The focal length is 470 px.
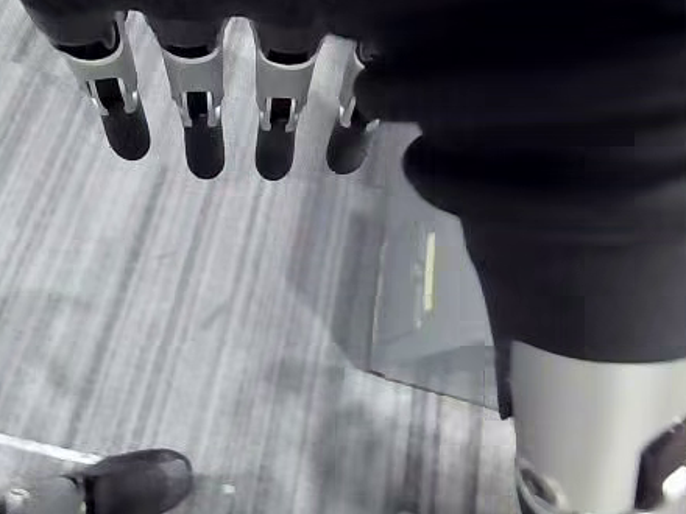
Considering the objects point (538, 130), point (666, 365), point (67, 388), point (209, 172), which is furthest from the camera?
point (67, 388)

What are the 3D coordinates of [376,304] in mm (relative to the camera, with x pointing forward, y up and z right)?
(661, -65, 44)

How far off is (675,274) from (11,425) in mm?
606

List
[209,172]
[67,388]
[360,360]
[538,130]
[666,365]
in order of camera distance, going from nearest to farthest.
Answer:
[538,130]
[666,365]
[209,172]
[67,388]
[360,360]

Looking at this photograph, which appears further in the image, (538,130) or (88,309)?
(88,309)

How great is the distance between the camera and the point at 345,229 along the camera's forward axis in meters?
0.679

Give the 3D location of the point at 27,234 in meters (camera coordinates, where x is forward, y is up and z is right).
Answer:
(0.549, 0.028, -0.392)

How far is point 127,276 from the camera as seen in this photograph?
570mm

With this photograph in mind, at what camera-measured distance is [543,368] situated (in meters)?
0.103

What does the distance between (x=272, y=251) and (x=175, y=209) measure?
14.2 cm

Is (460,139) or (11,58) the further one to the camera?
(11,58)

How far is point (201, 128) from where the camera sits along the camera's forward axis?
0.159m

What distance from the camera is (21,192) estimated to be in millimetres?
562

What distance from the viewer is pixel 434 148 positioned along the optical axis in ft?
0.254

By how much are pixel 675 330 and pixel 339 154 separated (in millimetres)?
101

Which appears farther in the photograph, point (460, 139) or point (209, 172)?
point (209, 172)

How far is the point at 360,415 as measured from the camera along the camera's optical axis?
615 millimetres

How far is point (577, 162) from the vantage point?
0.211ft

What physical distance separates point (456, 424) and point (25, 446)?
51.5cm

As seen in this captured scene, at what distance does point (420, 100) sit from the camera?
6.8cm

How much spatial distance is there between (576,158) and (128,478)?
21.77 inches

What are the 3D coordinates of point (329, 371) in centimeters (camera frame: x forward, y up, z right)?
(61.7, -14.8, -1.9)

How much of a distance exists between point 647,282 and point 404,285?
0.593 meters
